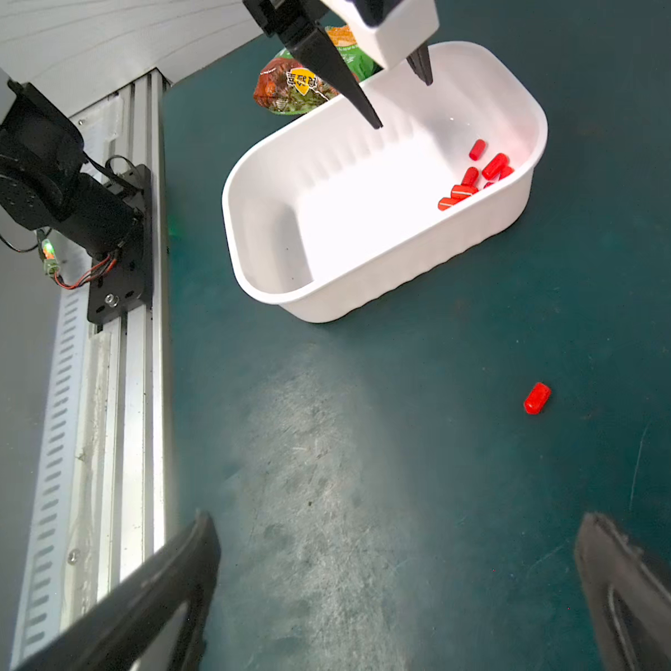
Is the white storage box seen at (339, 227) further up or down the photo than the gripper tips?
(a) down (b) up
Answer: (b)
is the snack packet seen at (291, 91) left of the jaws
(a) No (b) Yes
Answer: (b)
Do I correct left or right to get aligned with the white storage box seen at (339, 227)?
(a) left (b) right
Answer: (a)
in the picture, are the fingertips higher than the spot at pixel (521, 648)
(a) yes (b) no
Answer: (a)
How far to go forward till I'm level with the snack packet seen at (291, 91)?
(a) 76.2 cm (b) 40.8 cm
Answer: (b)
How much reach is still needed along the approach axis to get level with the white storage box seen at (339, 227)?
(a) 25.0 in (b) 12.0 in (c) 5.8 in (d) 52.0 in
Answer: (b)
